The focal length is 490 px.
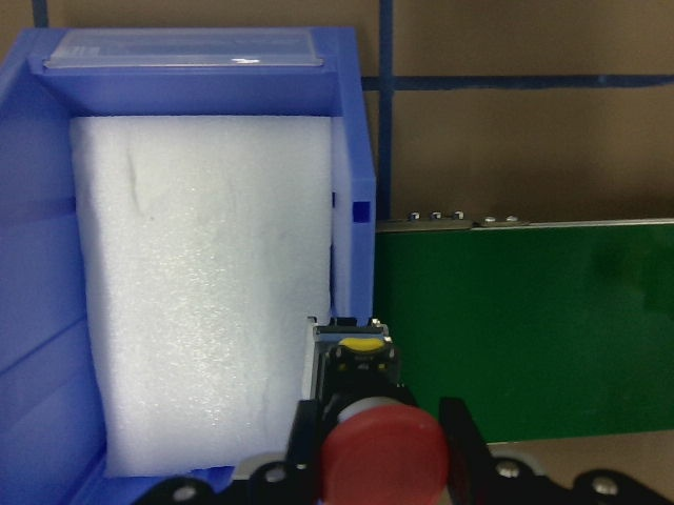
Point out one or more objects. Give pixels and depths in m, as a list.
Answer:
- green conveyor belt (527, 327): 0.324 m
- red button (381, 456): 0.127 m

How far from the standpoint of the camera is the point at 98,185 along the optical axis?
0.325m

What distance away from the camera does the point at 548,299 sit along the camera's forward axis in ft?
1.056

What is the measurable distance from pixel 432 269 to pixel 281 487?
216mm

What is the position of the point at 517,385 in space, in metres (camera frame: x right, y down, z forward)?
(0.120, 0.089, 0.329)

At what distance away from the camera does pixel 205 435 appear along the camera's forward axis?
0.358 m

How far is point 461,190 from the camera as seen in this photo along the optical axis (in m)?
0.377

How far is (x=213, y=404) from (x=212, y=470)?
2.05 inches

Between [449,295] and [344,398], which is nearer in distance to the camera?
[344,398]

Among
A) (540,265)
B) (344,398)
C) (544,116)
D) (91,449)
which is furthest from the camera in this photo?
(544,116)

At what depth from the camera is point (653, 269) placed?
0.325 meters

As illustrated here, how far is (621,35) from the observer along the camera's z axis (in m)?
0.367

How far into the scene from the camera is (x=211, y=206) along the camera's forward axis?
13.07 inches

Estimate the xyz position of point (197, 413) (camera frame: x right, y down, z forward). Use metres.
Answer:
(-0.103, 0.116, 0.354)

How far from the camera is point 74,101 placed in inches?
12.04

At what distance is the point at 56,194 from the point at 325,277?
181 millimetres

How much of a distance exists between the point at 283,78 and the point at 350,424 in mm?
227
